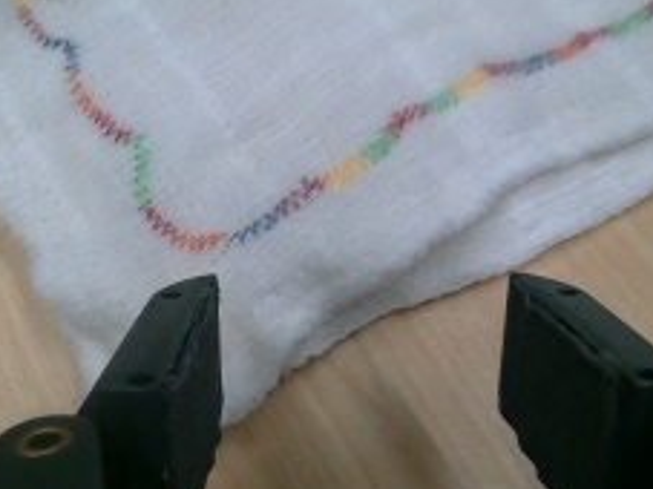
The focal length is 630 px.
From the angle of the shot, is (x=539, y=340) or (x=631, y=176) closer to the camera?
(x=539, y=340)

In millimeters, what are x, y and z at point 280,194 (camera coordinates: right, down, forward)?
(-10, -11, 142)

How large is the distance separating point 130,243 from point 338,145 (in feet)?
0.177

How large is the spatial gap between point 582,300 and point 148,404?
0.060 m

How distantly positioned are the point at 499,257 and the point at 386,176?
32 mm

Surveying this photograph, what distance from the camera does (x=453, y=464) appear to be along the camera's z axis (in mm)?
122

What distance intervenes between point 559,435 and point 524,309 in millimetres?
18

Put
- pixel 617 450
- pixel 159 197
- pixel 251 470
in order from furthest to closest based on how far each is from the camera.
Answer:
pixel 159 197, pixel 251 470, pixel 617 450

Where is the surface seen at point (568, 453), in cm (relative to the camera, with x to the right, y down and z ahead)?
(3.0, 2.6, 7.7)

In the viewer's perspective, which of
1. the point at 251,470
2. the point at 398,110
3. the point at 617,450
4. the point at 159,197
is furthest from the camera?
the point at 398,110

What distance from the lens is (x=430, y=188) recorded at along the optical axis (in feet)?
0.488

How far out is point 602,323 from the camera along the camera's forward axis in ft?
0.264

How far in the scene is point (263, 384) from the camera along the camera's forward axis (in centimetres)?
12.3

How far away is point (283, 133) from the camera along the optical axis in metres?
0.152

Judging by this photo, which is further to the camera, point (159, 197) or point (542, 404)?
point (159, 197)

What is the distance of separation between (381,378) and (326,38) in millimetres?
92

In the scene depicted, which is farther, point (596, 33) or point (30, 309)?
point (596, 33)

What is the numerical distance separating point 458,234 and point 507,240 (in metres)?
0.012

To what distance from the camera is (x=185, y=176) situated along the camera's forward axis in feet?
0.465

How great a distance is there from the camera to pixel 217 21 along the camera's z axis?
164mm

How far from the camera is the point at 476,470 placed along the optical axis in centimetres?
12.2

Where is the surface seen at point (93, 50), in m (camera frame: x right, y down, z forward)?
(-0.058, -0.049, 0.157)

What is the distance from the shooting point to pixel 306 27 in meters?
0.169
